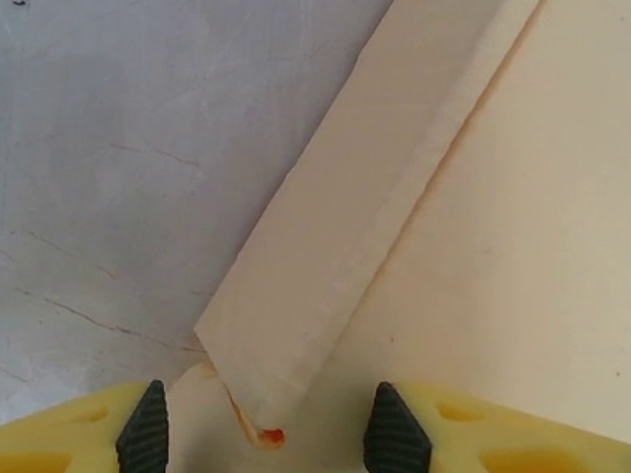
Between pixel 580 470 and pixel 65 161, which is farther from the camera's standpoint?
pixel 65 161

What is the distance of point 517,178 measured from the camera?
0.318 feet

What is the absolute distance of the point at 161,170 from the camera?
113mm

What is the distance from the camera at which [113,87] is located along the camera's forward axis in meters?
0.106

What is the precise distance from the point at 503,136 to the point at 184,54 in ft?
0.193

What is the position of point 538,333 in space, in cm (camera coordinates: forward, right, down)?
(10.4, 3.7, 1.6)

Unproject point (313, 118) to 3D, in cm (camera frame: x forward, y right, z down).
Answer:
(12.4, -0.1, -2.4)

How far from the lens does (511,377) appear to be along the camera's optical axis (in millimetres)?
104

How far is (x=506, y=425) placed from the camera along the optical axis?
0.077 m

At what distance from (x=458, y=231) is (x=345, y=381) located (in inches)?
1.10

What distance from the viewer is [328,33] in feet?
0.399

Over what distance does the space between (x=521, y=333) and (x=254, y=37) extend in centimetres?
7.2

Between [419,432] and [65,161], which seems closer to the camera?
[419,432]

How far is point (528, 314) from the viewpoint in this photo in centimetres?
10.3

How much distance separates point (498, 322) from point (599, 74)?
1.71 inches

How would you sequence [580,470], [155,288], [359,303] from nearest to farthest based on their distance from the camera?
[580,470]
[359,303]
[155,288]

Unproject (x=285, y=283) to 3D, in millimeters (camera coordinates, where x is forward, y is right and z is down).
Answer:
(98, -5, 7)

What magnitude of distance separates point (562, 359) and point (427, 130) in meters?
0.048

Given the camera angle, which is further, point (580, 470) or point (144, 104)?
point (144, 104)

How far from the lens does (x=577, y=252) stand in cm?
10.5

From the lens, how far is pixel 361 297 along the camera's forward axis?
89mm

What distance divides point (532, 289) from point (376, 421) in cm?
3.3

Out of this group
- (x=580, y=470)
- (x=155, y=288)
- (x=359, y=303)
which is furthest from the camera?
(x=155, y=288)
